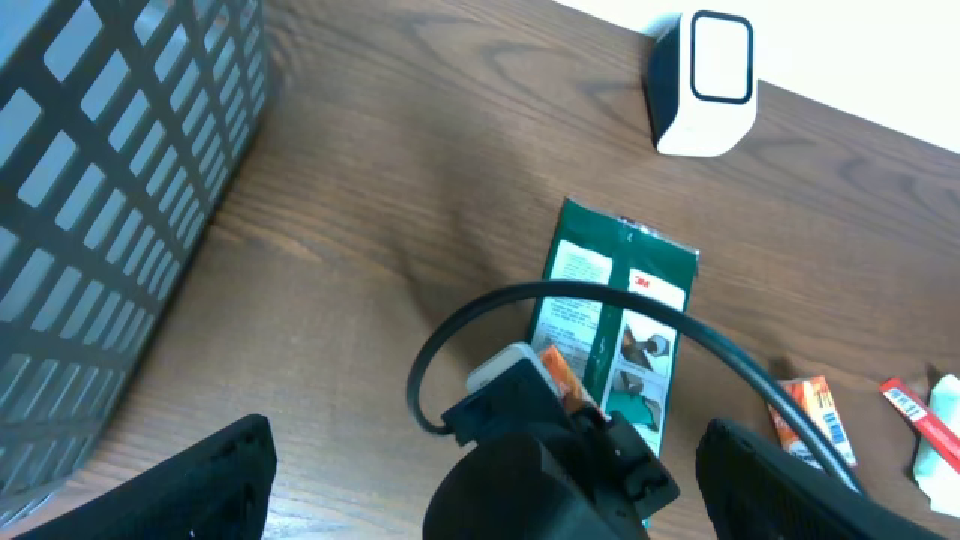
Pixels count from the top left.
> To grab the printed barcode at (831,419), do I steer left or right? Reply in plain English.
For the printed barcode at (831,419), it's right.
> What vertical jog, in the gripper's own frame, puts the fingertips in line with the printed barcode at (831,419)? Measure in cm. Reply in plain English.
Shift 21.7cm down.
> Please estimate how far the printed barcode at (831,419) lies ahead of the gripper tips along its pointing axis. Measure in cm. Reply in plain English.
Close to 23.8cm.
